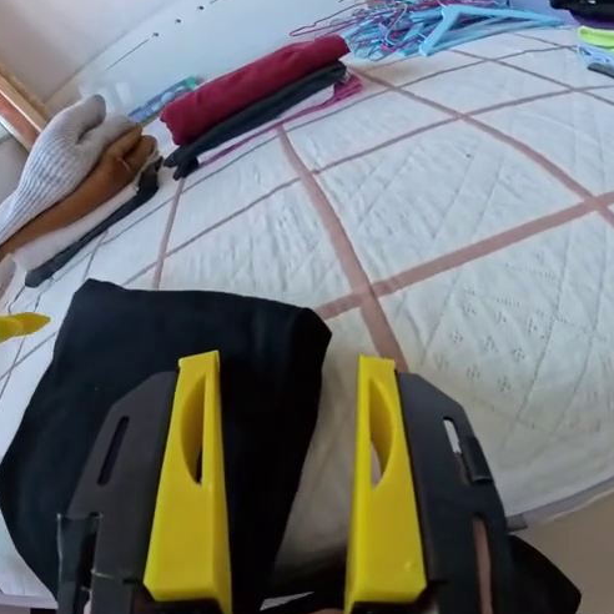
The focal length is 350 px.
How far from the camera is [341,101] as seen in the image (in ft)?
1.74

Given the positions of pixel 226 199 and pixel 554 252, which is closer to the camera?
pixel 554 252

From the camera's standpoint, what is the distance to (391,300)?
0.22 metres

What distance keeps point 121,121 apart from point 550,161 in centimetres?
77.4

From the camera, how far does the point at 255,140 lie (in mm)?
551

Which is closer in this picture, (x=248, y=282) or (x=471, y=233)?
(x=471, y=233)

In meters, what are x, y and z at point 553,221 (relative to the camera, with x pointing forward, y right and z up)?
(0.210, 0.167, 0.069)

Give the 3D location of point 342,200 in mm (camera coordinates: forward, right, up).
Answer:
(309, 31, 95)

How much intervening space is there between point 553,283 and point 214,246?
0.29 metres

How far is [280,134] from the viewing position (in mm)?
522

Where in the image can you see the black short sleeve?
(132, 367)

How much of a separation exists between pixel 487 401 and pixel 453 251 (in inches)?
4.05

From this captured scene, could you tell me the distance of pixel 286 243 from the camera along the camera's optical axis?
0.29m

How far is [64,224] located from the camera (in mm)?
578

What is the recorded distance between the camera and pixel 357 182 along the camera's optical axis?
32.1cm

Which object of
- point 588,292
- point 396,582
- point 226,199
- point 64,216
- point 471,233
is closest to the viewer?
point 396,582

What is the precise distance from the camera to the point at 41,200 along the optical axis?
1.745 feet

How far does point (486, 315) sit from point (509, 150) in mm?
191
